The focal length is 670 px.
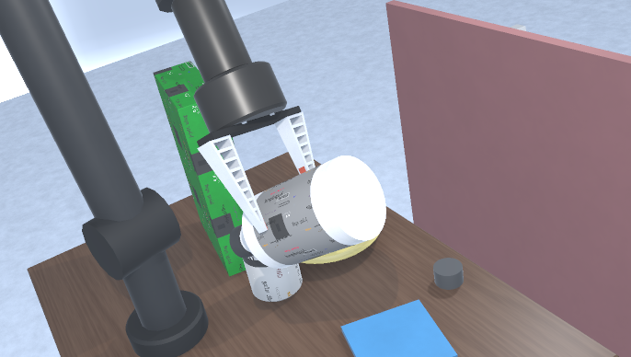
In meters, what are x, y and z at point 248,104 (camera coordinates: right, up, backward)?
(-0.052, 0.058, -0.527)

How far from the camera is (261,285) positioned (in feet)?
3.04

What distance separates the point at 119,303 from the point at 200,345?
18.4 cm

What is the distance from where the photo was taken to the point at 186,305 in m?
0.92

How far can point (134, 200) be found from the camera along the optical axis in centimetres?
80.9

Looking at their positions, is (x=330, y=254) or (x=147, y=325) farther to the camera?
(x=330, y=254)

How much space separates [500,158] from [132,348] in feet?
2.36

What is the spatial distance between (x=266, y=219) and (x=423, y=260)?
481 mm

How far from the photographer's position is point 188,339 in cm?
88.1

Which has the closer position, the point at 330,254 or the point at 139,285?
the point at 139,285

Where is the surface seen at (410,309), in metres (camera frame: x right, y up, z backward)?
(0.123, -0.170, -0.872)

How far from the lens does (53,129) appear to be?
0.76m

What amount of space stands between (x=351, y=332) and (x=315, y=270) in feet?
0.51

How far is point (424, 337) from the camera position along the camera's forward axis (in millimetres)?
826

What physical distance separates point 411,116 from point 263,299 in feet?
2.08

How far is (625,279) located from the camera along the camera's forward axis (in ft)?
3.55

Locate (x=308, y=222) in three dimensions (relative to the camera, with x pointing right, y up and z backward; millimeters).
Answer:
(-5, -33, -504)

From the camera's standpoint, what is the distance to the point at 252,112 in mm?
527

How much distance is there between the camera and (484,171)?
50.63 inches

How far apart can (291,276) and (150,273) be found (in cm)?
19.7
